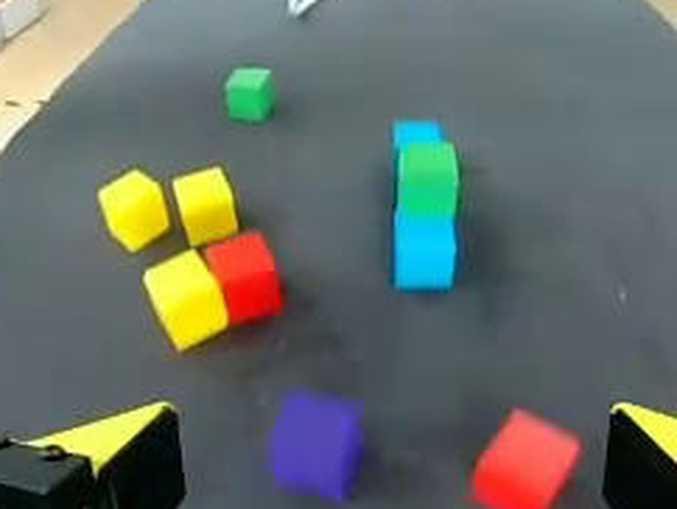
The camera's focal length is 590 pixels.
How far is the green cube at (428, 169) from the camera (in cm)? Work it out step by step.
Actual size ≈ 3.8 cm
Endpoints: (428, 144), (428, 213)
Apparent size = 213 − 144 = 69 px
Distance = focal length × actual size ÷ apparent size = 590 × 3.8 ÷ 69 = 32.5 cm
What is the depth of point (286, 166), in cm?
39.8
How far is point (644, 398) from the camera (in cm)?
25.2
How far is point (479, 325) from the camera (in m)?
0.290
